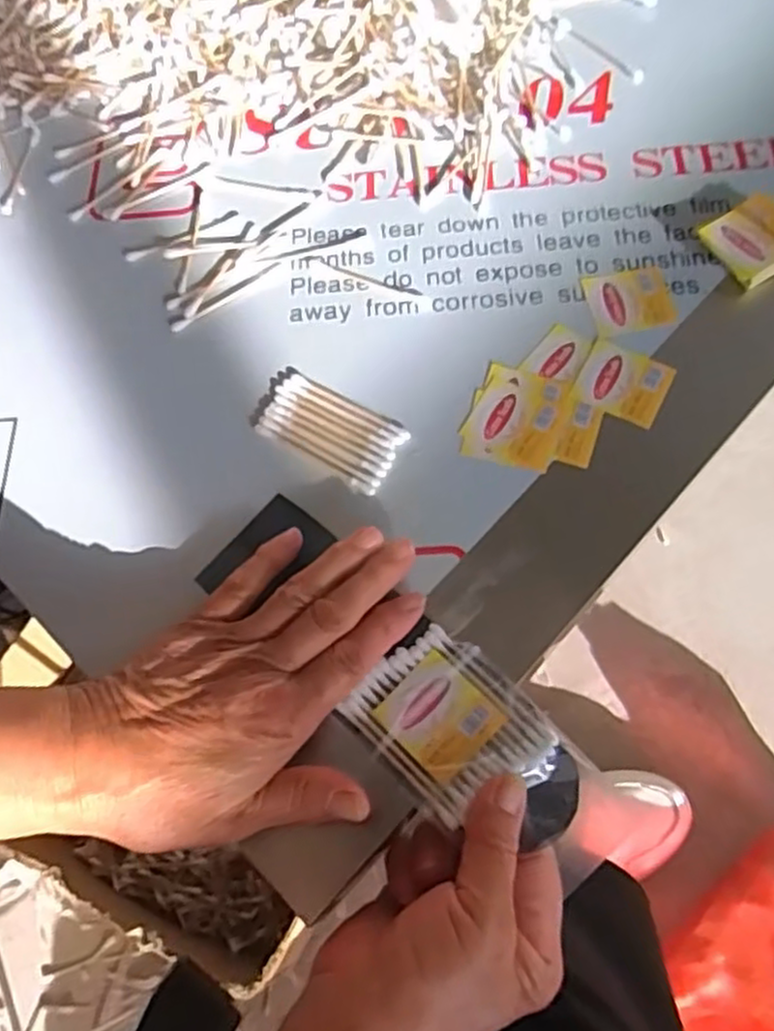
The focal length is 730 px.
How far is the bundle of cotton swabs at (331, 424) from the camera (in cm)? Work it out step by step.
Opposite edges: (267, 390), (393, 466)
Real size ≈ 7.6 cm
Size in the image = √((393 - 267)² + (466 - 390)²) = 147 px
Distance from the camera = focal length × real size / size in the image = 730 × 7.6 / 147 = 37.7 cm
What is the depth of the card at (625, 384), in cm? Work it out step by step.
Opposite edges: (582, 366), (664, 401)
Real size ≈ 4.6 cm
Size in the image = √((664 - 582)² + (401 - 366)²) = 89 px
Distance from the camera = focal length × real size / size in the image = 730 × 4.6 / 89 = 37.7 cm
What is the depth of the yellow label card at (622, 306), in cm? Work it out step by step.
Opposite edges: (588, 308), (670, 292)
Real size ≈ 4.5 cm
Size in the image = √((670 - 588)² + (308 - 292)²) = 84 px
Distance from the camera = focal length × real size / size in the image = 730 × 4.5 / 84 = 39.1 cm
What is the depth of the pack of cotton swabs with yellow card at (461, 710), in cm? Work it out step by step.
Opposite edges: (397, 645), (527, 775)
Real size ≈ 7.8 cm
Size in the image = √((527 - 397)² + (775 - 645)²) = 184 px
Distance from the camera = focal length × real size / size in the image = 730 × 7.8 / 184 = 30.9 cm
